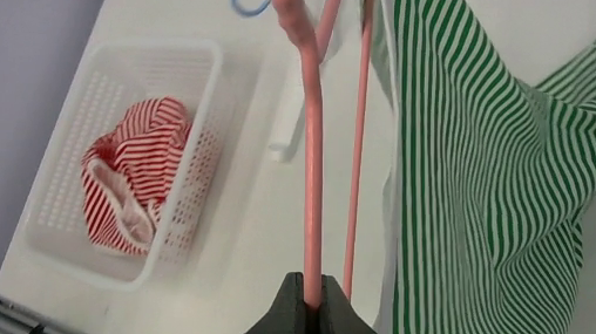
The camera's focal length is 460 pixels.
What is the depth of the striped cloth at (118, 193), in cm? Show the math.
True span ≈ 23.7 cm
Endpoints: (100, 248), (152, 98)
Span in pixels = √((152 − 100)² + (248 − 98)²) = 159 px
Depth = focal length × true span / span in pixels = 460 × 23.7 / 159 = 68.6 cm
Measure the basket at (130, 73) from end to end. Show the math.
True span ≈ 34.3 cm
Endpoints: (92, 282), (169, 41)
Span in pixels = √((169 − 92)² + (282 − 41)²) = 253 px
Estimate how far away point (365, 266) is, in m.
0.55
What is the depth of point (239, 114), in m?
0.69
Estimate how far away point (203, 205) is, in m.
0.66
